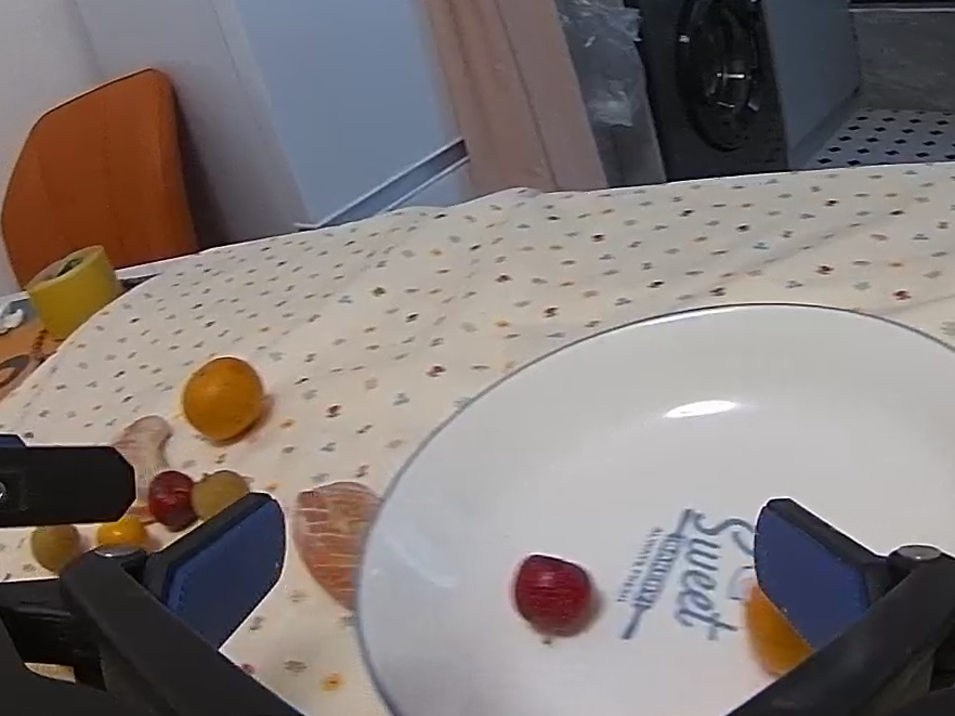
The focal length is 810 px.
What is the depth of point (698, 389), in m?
0.297
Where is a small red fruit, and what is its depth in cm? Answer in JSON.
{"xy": [551, 593], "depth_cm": 22.7}
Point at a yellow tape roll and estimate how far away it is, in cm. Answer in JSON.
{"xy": [67, 289], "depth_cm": 60.1}
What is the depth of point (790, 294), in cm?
36.5
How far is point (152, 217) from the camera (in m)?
1.124
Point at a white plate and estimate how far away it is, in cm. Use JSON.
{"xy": [709, 441], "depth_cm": 28.5}
